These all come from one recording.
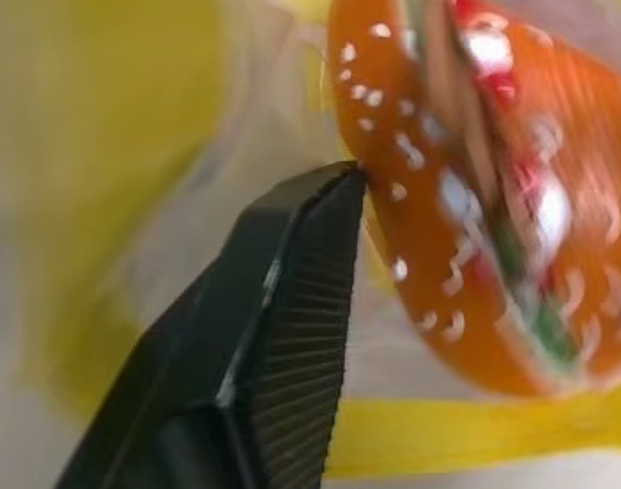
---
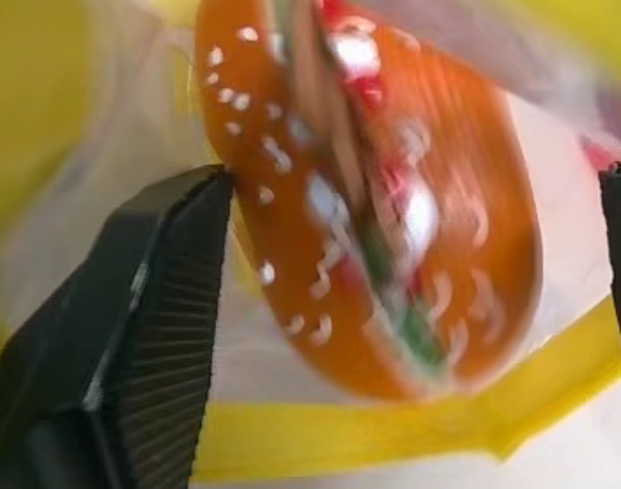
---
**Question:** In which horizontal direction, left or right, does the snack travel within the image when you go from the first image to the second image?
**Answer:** left

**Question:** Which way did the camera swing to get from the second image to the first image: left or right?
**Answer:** left

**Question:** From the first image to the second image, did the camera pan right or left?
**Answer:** right

